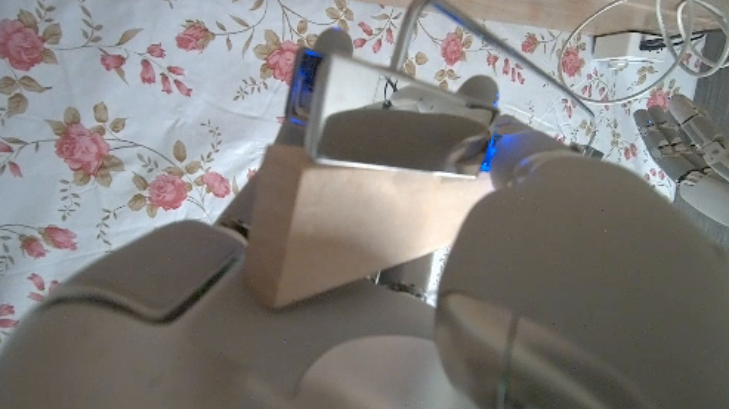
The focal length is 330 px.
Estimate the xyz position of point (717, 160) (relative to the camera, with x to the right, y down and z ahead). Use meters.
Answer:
(0.377, -0.044, 0.350)

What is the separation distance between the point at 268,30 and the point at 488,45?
1.292 ft

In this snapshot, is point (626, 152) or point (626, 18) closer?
point (626, 18)

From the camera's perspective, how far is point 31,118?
0.399m

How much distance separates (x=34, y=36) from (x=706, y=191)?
0.773 meters

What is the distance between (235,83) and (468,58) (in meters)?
0.401

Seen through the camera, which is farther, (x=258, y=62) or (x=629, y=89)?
(x=629, y=89)

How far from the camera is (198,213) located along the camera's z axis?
1.628 feet

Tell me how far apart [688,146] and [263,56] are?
1.776ft

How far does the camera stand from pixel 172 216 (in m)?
0.484

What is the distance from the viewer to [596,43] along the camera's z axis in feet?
2.329

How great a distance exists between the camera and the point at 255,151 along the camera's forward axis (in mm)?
500

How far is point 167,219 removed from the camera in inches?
18.97

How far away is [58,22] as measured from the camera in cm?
38.4

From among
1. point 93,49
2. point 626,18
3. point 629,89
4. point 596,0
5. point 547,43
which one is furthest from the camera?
point 629,89

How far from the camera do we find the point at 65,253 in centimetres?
44.9

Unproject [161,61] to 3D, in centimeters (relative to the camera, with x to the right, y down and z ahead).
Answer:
(-26.7, -17.5, 42.9)

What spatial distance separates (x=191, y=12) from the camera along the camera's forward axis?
0.426 metres

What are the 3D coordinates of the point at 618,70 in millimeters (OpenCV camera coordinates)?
(600, -294, 771)

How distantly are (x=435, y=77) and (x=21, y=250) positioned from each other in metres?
0.649

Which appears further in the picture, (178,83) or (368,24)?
(368,24)

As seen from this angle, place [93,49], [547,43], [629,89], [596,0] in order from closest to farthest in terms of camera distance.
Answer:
[93,49] → [596,0] → [547,43] → [629,89]

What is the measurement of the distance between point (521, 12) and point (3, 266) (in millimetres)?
825
